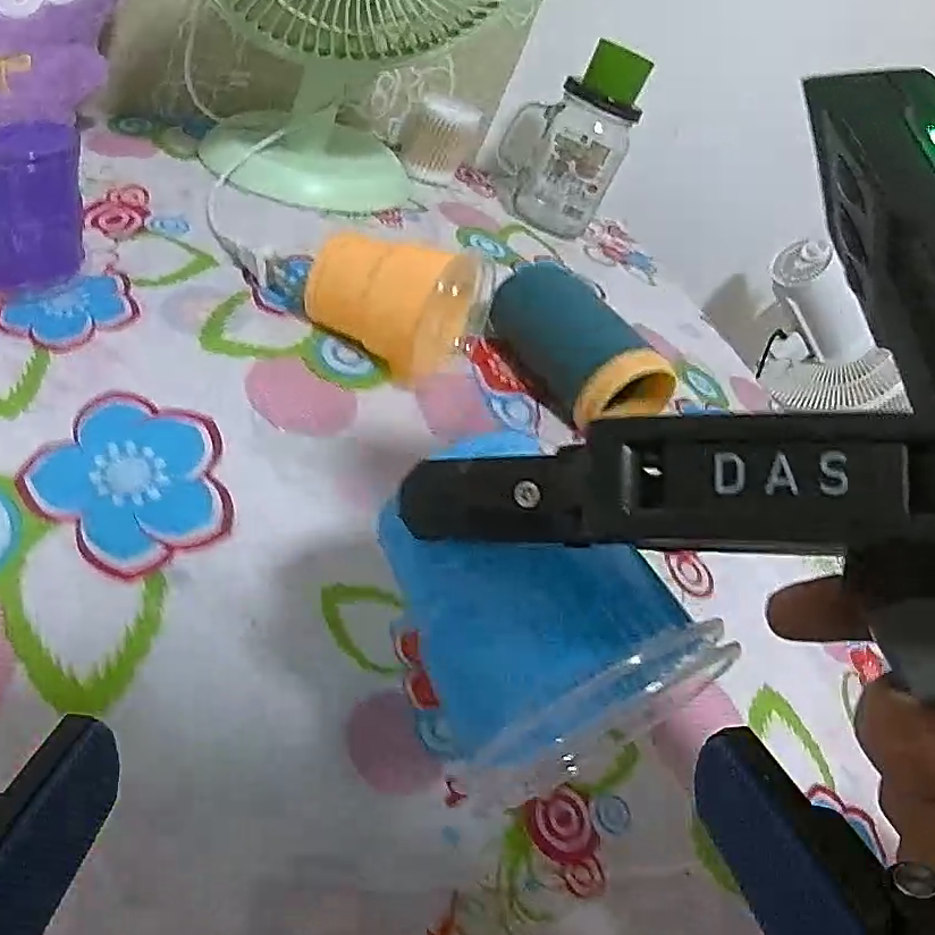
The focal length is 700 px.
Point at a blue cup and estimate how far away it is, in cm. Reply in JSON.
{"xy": [554, 653], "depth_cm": 14.1}
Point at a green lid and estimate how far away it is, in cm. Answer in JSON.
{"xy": [617, 74], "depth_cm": 48.3}
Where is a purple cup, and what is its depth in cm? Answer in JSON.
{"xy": [25, 243], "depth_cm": 28.7}
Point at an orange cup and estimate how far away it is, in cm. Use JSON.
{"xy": [403, 300], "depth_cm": 31.8}
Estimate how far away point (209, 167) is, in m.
0.47
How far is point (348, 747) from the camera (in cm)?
21.9
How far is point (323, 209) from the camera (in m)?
0.47
